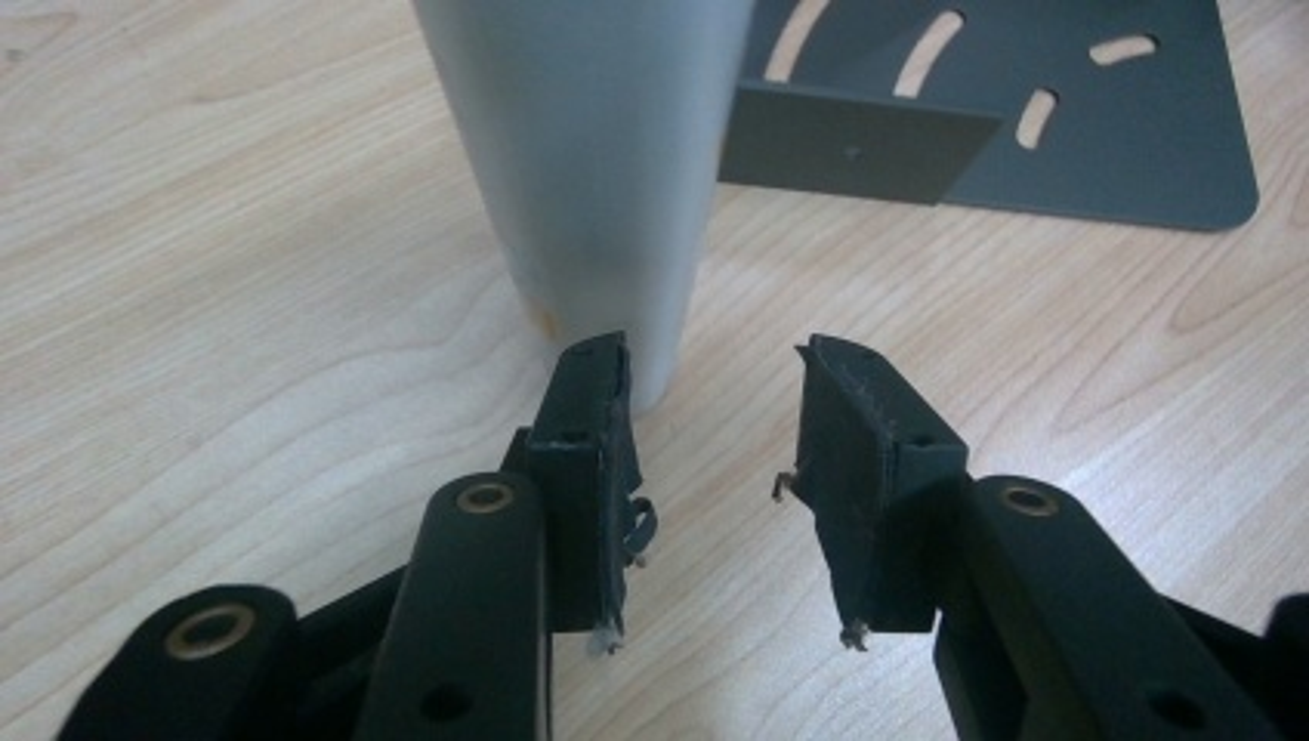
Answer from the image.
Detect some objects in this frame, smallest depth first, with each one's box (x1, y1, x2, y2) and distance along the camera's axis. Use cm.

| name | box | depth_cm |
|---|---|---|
| black metal bracket | [62, 333, 658, 741] | 6.3 |
| black metal bracket | [781, 337, 1309, 738] | 6.5 |
| gray cylinder | [414, 0, 753, 408] | 7.2 |
| black metal bracket | [719, 0, 1260, 232] | 21.2 |

